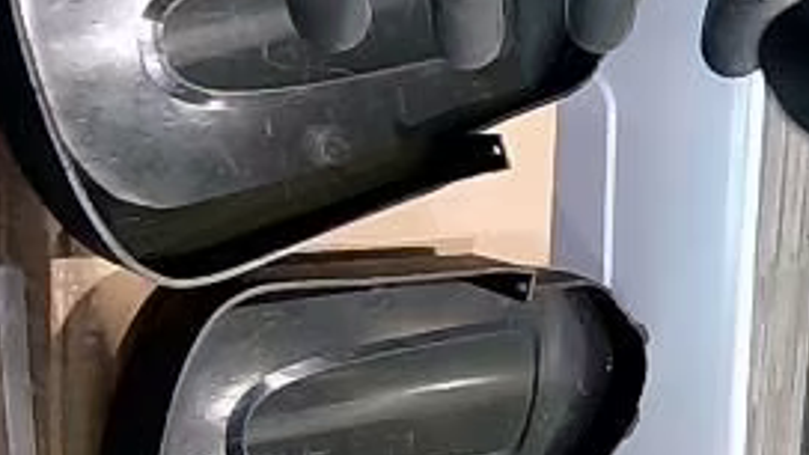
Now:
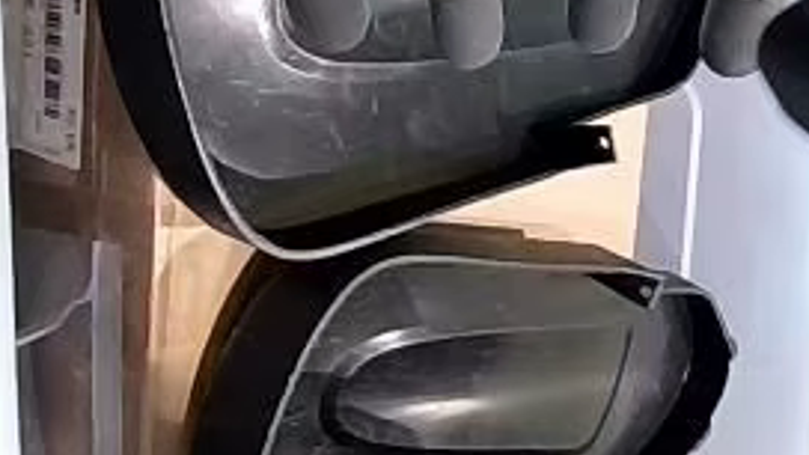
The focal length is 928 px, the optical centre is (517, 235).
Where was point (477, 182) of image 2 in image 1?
[377, 195]
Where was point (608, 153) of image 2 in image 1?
[501, 159]
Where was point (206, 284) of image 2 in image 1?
[107, 305]
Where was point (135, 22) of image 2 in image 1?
[8, 67]
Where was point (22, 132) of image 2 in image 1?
out of view
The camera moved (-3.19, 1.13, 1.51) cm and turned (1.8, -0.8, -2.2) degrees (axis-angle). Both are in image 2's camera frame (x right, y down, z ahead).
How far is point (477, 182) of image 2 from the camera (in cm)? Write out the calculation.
In image 1: (377, 195)
Lens distortion: small
Corrected for the turn = (377, 195) rotated by (-1.8, 0.8, 2.2) degrees = (391, 219)
Disparity in x = 391 - 477 = -86 px
Pixels from centre = 391 - 517 = -126 px
Depth = (focal length * move right - pixels from centre * move ahead) / disparity = (928 * (-3.19) - (-126) * 1.51) / (-86) = (-2960.32 - (-190.26)) / (-86) = -2770.06 / (-86) = 32.2 cm
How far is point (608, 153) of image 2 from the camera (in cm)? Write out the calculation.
In image 1: (501, 159)
Lens distortion: small
Corrected for the turn = (501, 159) rotated by (-1.8, 0.8, 2.2) degrees = (516, 188)
Disparity in x = 516 - 608 = -92 px
Pixels from centre = 516 - 517 = -1 px
Depth = (focal length * move right - pixels from centre * move ahead) / disparity = (928 * (-3.19) - (-1) * 1.51) / (-92) = (-2960.32 - (-1.51)) / (-92) = -2958.81 / (-92) = 32.2 cm
